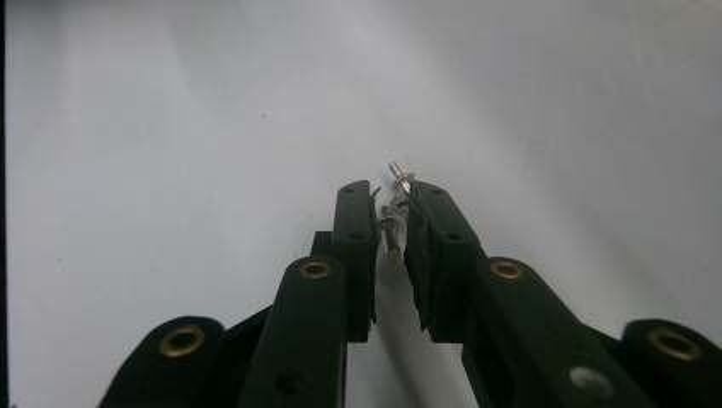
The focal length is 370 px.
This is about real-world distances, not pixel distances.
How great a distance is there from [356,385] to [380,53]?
0.134m

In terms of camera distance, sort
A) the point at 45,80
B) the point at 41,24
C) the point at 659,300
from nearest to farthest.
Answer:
the point at 659,300 → the point at 45,80 → the point at 41,24

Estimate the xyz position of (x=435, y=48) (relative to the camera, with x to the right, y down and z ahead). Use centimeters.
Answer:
(3.3, -6.9, 16.4)

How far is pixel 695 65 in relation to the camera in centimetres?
14.8

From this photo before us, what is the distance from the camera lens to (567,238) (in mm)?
116

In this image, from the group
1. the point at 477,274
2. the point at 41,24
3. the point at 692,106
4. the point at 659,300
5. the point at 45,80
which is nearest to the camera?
the point at 477,274

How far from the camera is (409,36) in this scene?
0.554 ft

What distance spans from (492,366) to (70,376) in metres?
0.117

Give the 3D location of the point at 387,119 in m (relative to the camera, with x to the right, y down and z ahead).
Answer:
(0.011, -0.033, 0.145)

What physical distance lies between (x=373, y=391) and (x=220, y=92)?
133mm

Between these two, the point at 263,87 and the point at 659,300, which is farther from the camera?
the point at 263,87

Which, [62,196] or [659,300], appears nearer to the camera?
[659,300]

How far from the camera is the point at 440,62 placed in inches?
6.27

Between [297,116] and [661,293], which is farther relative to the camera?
[297,116]

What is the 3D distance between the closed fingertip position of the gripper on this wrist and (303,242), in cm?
3.0

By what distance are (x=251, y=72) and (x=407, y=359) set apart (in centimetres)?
13.4

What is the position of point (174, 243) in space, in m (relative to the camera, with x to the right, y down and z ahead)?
(-0.063, 0.014, 0.125)

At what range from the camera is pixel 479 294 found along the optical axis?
0.225ft

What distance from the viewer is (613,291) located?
0.351ft

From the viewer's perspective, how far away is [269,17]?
18.3 cm

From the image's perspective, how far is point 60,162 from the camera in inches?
5.80

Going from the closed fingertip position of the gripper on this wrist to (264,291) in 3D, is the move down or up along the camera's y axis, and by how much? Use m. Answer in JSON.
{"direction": "down", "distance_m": 0.021}

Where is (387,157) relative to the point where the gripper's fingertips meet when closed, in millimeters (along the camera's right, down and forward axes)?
(1, -24, 24)

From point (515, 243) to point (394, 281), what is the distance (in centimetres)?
4.4

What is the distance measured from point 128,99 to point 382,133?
114mm

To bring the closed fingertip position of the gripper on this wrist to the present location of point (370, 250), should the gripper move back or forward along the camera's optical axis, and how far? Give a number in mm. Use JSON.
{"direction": "back", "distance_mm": 36}

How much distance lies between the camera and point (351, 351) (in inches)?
4.09
